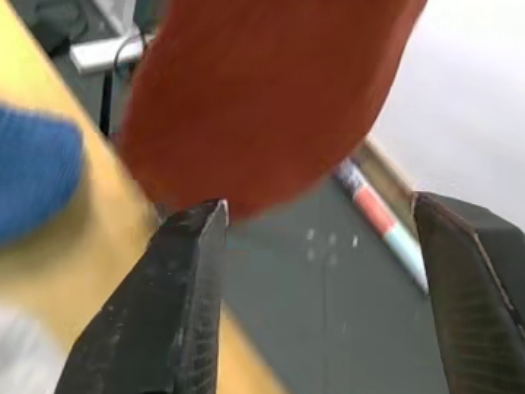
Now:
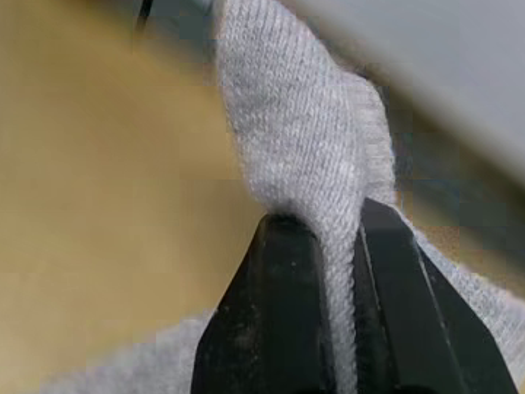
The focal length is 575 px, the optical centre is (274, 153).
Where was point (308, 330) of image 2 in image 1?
on the gripper
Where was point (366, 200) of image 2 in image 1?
on the gripper
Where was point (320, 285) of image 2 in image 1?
on the gripper
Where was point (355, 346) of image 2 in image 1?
on the gripper
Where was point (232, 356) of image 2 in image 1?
on the gripper
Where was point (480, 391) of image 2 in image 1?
on the gripper
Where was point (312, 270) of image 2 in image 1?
on the gripper
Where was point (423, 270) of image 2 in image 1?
on the gripper
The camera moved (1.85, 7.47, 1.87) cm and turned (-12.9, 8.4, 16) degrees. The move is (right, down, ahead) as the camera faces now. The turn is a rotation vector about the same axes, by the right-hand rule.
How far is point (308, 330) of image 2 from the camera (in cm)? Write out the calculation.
In image 1: it moves with the camera, so can't triangulate
Depth ~ 6.3 cm
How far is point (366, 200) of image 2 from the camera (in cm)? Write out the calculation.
In image 1: it moves with the camera, so can't triangulate
Depth ~ 9.0 cm
